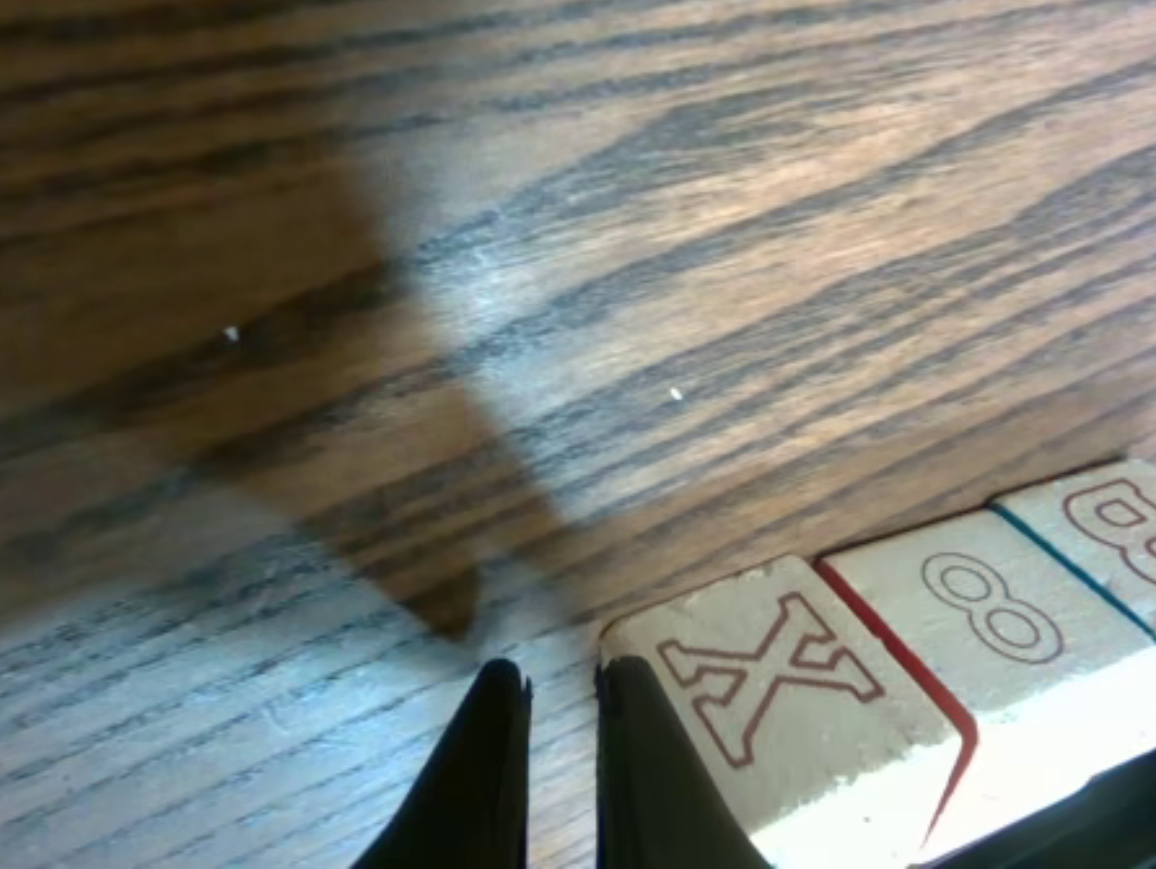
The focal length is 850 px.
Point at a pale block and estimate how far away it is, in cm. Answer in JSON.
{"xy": [1040, 665], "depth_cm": 9.9}
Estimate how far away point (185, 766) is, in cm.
9.1
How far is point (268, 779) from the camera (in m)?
0.098
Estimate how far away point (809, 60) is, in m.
0.073
